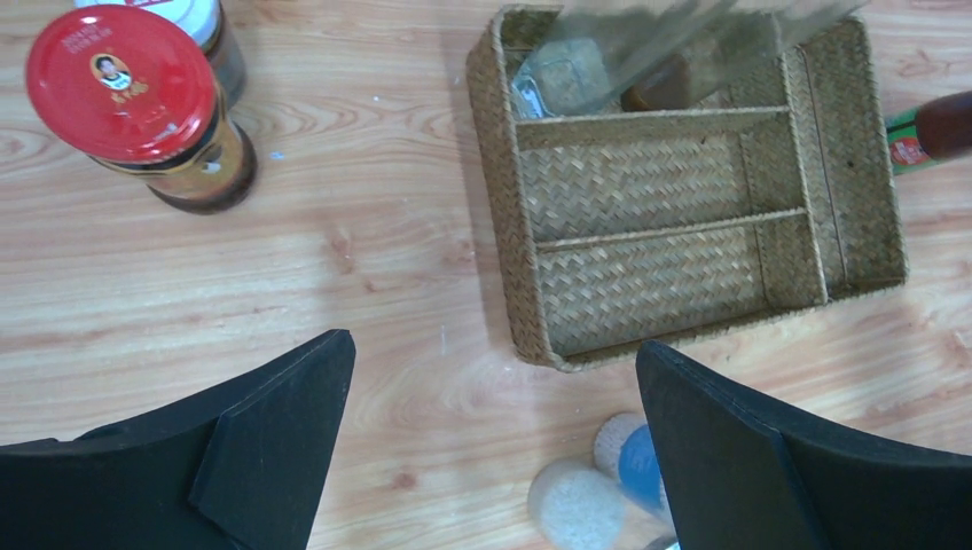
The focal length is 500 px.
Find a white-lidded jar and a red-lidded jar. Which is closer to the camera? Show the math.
White-lidded jar: pixel (211, 29), depth: about 25.9 cm
Red-lidded jar: pixel (123, 86), depth: about 19.9 cm
Depths: 19.9 < 25.9
Closer to the camera: red-lidded jar
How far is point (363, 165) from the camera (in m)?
0.359
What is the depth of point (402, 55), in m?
0.373
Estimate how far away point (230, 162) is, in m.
0.275
